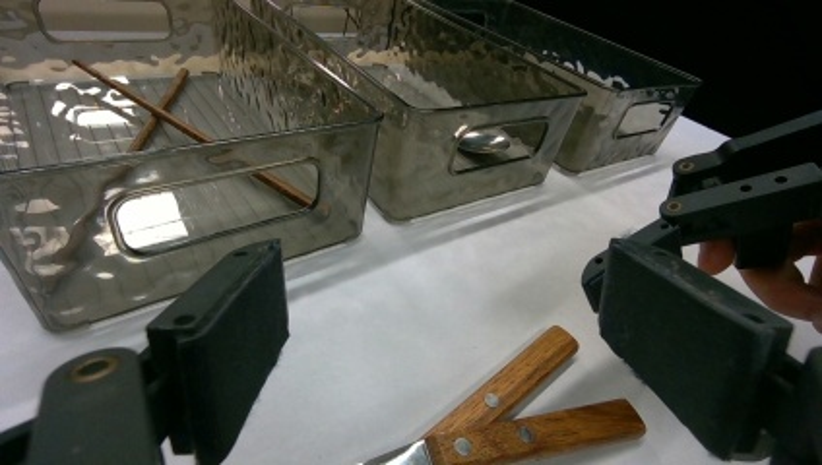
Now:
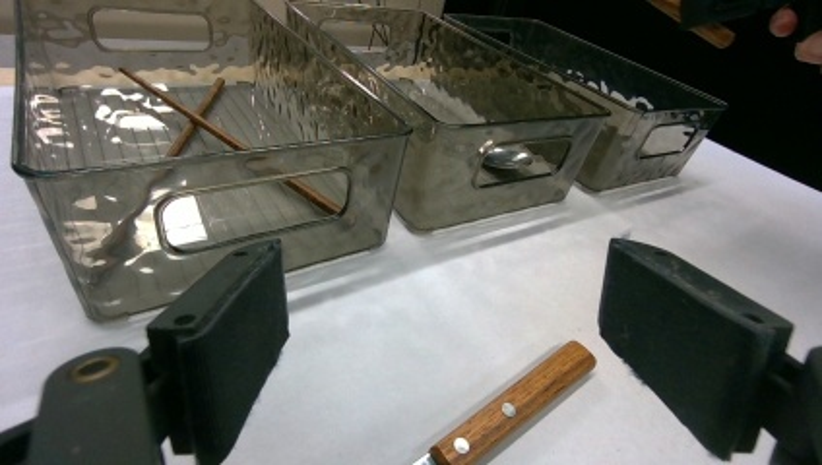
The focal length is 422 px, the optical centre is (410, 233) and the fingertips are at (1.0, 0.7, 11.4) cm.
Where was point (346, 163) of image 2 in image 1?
[315, 153]
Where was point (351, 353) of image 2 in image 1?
[329, 350]
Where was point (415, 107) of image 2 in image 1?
[387, 93]
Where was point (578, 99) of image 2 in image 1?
[554, 80]
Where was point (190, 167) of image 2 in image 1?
[151, 163]
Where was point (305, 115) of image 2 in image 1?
[274, 105]
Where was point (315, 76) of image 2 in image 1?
[282, 64]
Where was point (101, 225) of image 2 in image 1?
[51, 230]
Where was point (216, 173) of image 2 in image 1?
[179, 168]
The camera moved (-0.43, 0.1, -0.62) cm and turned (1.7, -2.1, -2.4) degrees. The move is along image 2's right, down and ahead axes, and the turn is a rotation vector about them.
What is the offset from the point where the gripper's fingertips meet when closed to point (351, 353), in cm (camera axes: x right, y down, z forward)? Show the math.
In image 1: (329, 350)
Lens distortion: small
Corrected for the turn = (329, 350) rotated by (-1.7, 2.1, 2.4) degrees = (339, 360)
Disparity in x = 339 - 351 = -12 px
Pixels from centre = 339 - 410 = -71 px
Depth = (focal length · move right - pixels from centre · move ahead) / disparity = (422 · (-0.43) - (-71) · (-0.62)) / (-12) = (-181.46 - 44.02) / (-12) = -225.48 / (-12) = 18.8 cm
Right of the camera = (x - centre x) · depth / focal length = (351 - 410) · 18.8 / 422 = -2.6 cm
Down from the camera = (y - centre y) · depth / focal length = (353 - 233) · 18.8 / 422 = 5.3 cm
From the fingertips = (right, down, depth) - fingertips = (-2.6, 5.3, 18.8) - (1.0, 0.7, 11.4) = (-3.6, 4.6, 7.4) cm
Between the fingers? no
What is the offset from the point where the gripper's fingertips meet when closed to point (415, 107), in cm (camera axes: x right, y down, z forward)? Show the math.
In image 1: (387, 93)
Lens distortion: small
Corrected for the turn = (387, 93) rotated by (-1.7, 2.1, 2.4) degrees = (408, 106)
Disparity in x = 408 - 415 = -7 px, too small to triangulate
Depth by eye ≈ 23.7 cm
Right of the camera = (x - centre x) · depth / focal length = (415 - 410) · 23.7 / 422 = 0.3 cm
Down from the camera = (y - centre y) · depth / focal length = (107 - 233) · 23.7 / 422 = -7.1 cm
From the fingertips = (right, down, depth) - fingertips = (0.3, -7.1, 23.7) - (1.0, 0.7, 11.4) = (-0.7, -7.8, 12.3) cm
Between the fingers? no
